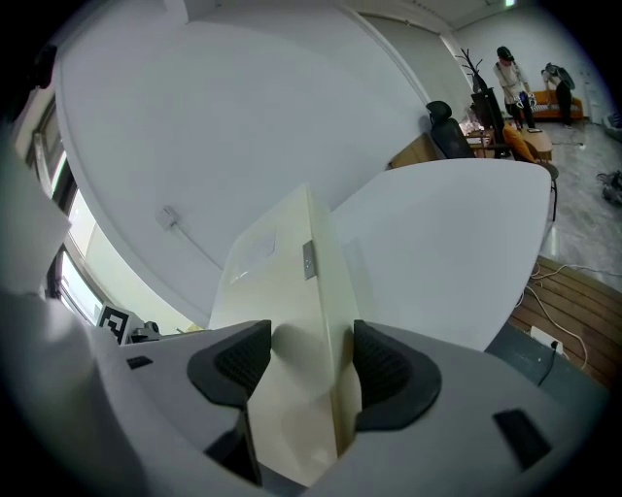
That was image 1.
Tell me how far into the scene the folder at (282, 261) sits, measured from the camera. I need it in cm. Somewhere near 13.0 centimetres.
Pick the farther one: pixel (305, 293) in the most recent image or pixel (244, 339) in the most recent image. Pixel (305, 293) in the most recent image.
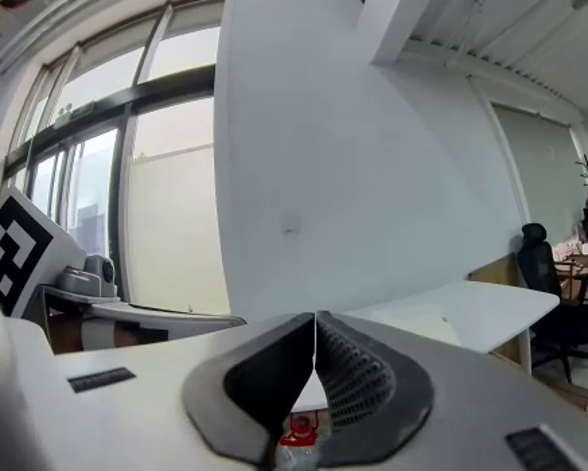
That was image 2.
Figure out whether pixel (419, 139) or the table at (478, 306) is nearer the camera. The table at (478, 306) sits closer.
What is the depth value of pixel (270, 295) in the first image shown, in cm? Depth: 12.0 centimetres.
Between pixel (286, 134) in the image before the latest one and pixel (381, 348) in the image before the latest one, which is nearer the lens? That would be pixel (381, 348) in the image before the latest one.
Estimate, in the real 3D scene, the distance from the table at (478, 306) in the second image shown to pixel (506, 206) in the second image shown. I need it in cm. Somewhere around 127.2 centimetres.
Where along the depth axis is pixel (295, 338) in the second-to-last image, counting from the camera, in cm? Estimated at 9.3 centimetres.
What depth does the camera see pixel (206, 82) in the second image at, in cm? It's roughly 136.1 centimetres from the lens.
